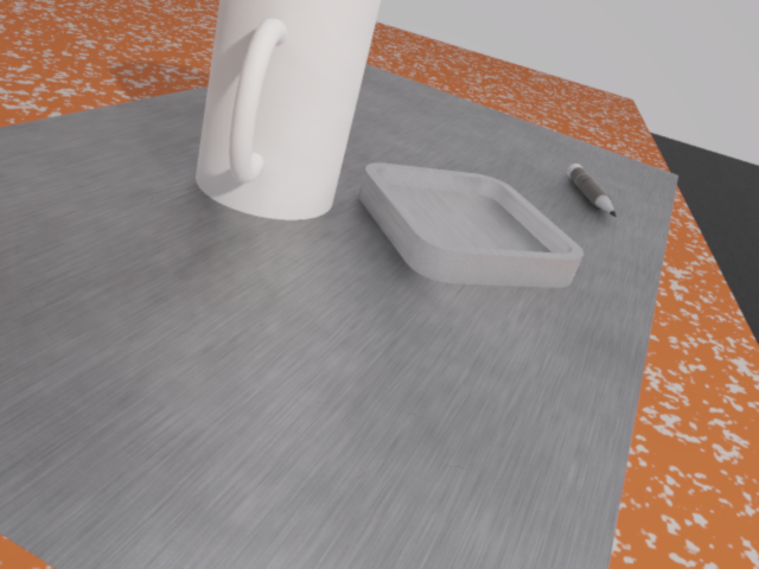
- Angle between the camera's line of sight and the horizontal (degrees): 28 deg
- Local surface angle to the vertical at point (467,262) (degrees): 0 deg
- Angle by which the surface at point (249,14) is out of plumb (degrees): 0 deg
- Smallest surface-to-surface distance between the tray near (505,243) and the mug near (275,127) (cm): 1.8 centimetres
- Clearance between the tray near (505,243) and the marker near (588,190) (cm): 8.6 centimetres
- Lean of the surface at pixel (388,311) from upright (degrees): 90 deg
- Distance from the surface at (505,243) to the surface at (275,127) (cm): 14.1 centimetres
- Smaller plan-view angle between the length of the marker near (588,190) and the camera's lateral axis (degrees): 84 deg
